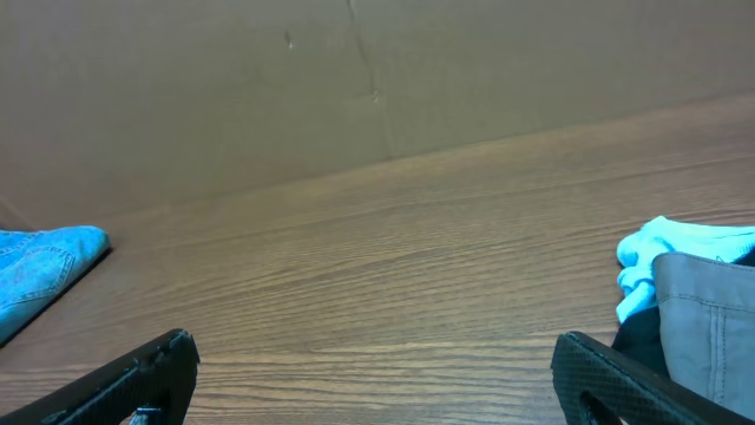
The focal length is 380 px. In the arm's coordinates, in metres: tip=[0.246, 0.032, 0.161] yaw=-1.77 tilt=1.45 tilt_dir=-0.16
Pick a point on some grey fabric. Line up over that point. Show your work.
Grey fabric: at (706, 287)
Going straight down, the gripper lands: below the image
Gap right in the image: about 0.176 m
Gap up in the image: about 0.116 m
Image right, in the arm's axes = (cos(yaw), sin(yaw)) = (cos(-1.77), sin(-1.77)) = (-0.198, -0.980)
Image up, in the arm's axes = (-sin(yaw), cos(yaw)) = (0.980, -0.198)
Move = gap right * image right + gap up * image up = 0.176 * (-0.198, -0.980) + 0.116 * (0.980, -0.198) = (0.079, -0.195) m
Target = tip + move = (0.246, 0.032) + (0.079, -0.195) = (0.325, -0.163) m
Distance to move = sqrt(0.079^2 + (-0.195)^2) = 0.210 m
Lined up already (within 0.02 m)? 0.210 >= 0.02, so no
